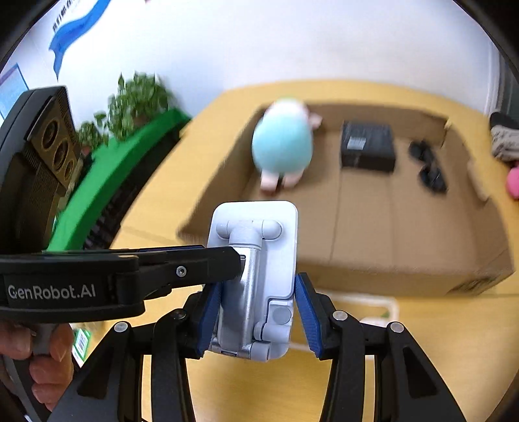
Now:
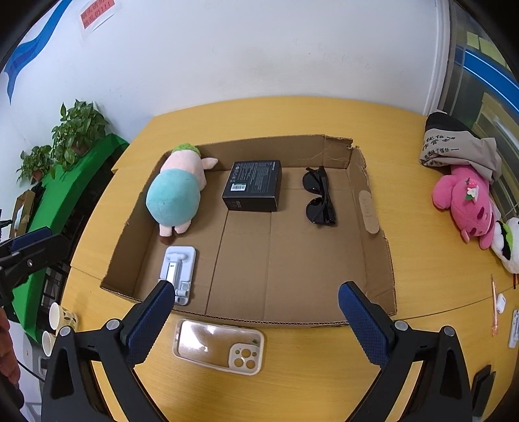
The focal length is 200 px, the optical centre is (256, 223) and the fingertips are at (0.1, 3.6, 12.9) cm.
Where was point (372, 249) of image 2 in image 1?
[480, 216]
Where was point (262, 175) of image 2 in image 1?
[379, 135]
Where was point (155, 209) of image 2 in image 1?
[267, 148]
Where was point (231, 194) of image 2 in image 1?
[350, 149]
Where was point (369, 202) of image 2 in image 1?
[475, 172]
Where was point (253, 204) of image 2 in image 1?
[372, 161]
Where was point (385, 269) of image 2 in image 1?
[497, 234]
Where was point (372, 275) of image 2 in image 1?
[483, 241]
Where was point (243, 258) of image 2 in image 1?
[367, 213]
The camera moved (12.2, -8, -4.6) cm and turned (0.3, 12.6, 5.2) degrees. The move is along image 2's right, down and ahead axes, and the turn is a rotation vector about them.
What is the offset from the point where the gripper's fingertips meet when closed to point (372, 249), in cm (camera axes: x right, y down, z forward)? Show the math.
Same point in image 1: (480, 216)
Lens distortion: too large to triangulate
Depth by eye ≈ 27.2 cm
Right of the camera ≈ 18.2 cm
Down from the camera ≈ 3.9 cm
Offset = (right, down, depth) − fingertips = (18.2, 3.9, 27.2) − (0.1, 3.6, 12.9) = (18.1, 0.3, 14.3) cm
Would the fingertips close on that exact spot? no
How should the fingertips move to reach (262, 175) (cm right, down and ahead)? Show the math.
Same point in image 1: (379, 135)
Lens distortion: too large to triangulate
Depth by eye ≈ 36.7 cm
Right of the camera ≈ 1.3 cm
Down from the camera ≈ -9.1 cm
Offset = (right, down, depth) − fingertips = (1.3, -9.1, 36.7) − (0.1, 3.6, 12.9) = (1.2, -12.7, 23.8) cm
Would the fingertips close on that exact spot? no
